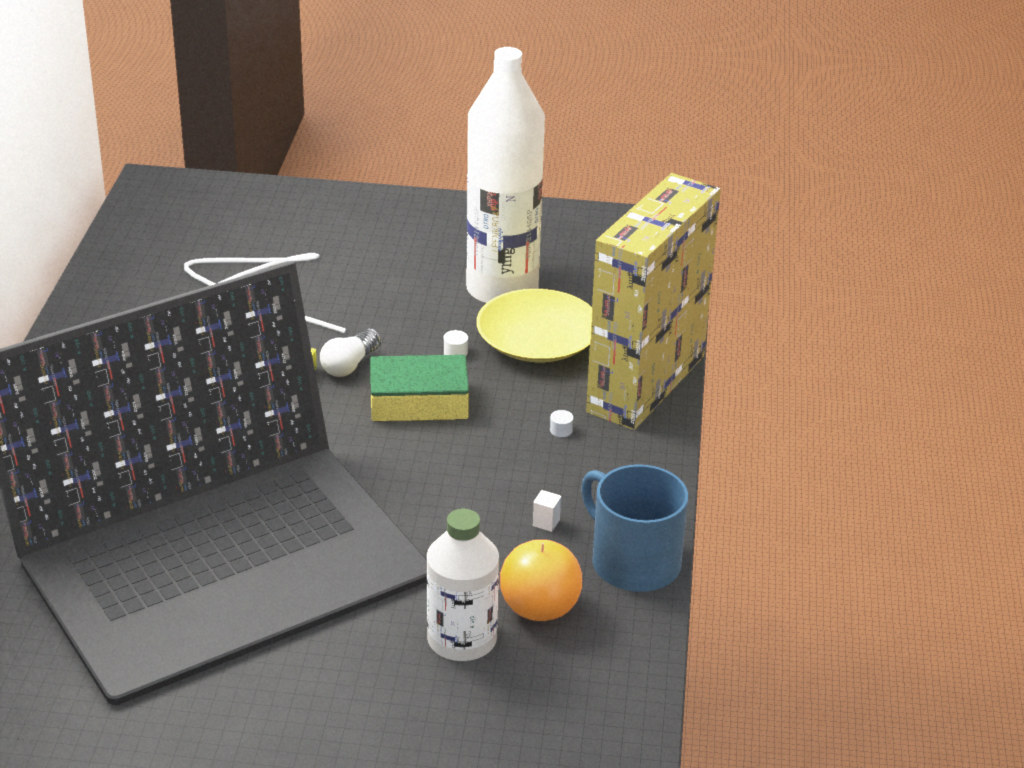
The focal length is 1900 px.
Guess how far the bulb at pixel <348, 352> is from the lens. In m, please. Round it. 2.1
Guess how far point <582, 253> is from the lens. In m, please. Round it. 2.4
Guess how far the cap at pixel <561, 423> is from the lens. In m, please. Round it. 2.1
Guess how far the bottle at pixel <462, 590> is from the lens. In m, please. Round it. 1.7
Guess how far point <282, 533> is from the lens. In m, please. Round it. 1.9
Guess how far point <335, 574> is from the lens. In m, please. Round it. 1.9
